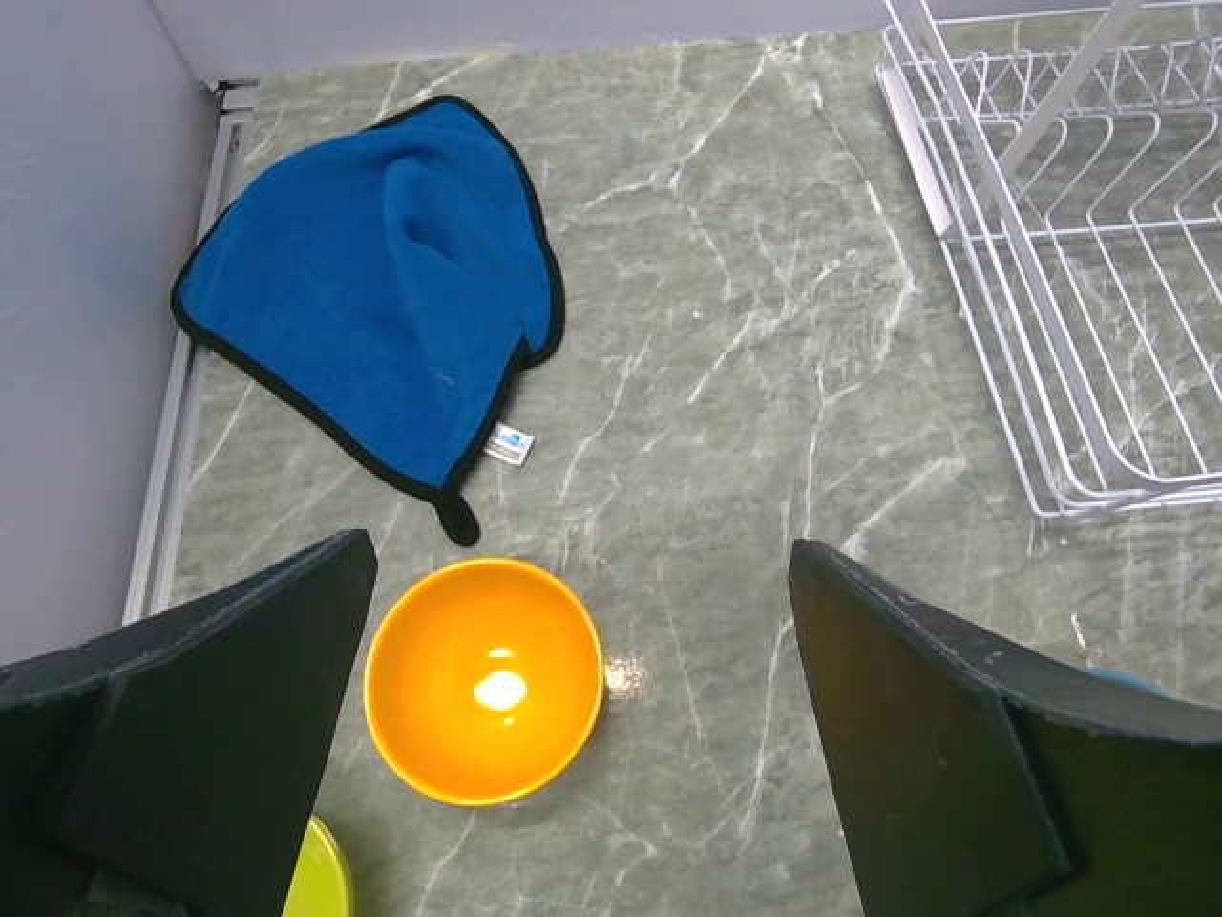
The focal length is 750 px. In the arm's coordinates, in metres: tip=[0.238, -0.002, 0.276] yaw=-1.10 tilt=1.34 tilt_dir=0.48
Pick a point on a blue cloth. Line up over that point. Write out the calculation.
Blue cloth: pixel (379, 276)
Spot straight below the gripper: (603, 707)
Gap right in the picture: about -0.159 m
Gap up in the picture: about 0.284 m
Picture right, in the arm's axes = (cos(yaw), sin(yaw)) = (cos(-1.10), sin(-1.10)) = (0.454, -0.891)
Picture up, in the arm's axes = (-sin(yaw), cos(yaw)) = (0.891, 0.454)
Move = gap right * picture right + gap up * picture up = -0.159 * (0.454, -0.891) + 0.284 * (0.891, 0.454) = (0.181, 0.271) m
Goal = tip + move = (0.238, -0.002) + (0.181, 0.271) = (0.419, 0.269) m
Length of the move = sqrt(0.181^2 + 0.271^2) = 0.326 m
Already lined up (within 0.02 m)? 0.326 >= 0.02, so no
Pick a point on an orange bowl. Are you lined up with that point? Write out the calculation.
Orange bowl: pixel (485, 658)
Spot straight below the gripper: (603, 707)
Gap right in the picture: about -0.062 m
Gap up in the picture: about 0.030 m
Picture right, in the arm's axes = (cos(yaw), sin(yaw)) = (cos(-1.10), sin(-1.10)) = (0.454, -0.891)
Picture up, in the arm's axes = (-sin(yaw), cos(yaw)) = (0.891, 0.454)
Move = gap right * picture right + gap up * picture up = -0.062 * (0.454, -0.891) + 0.030 * (0.891, 0.454) = (-0.001, 0.069) m
Goal = tip + move = (0.238, -0.002) + (-0.001, 0.069) = (0.237, 0.067) m
Length of the move = sqrt((-0.001)^2 + 0.069^2) = 0.069 m
Lined up (within 0.02 m)? 0.069 >= 0.02, so no
